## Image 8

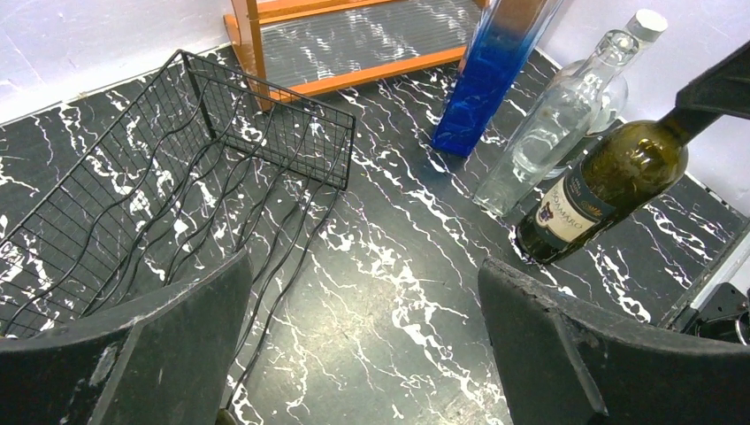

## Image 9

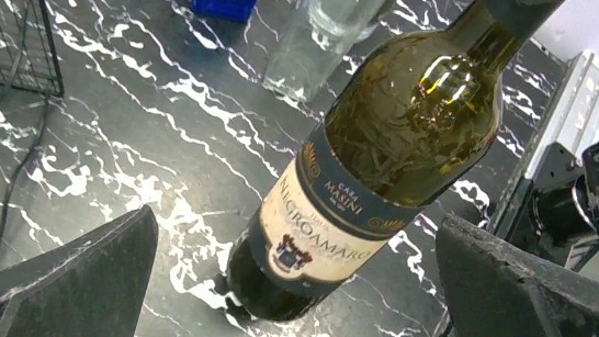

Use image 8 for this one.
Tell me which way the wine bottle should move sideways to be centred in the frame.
left
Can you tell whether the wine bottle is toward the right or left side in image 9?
right
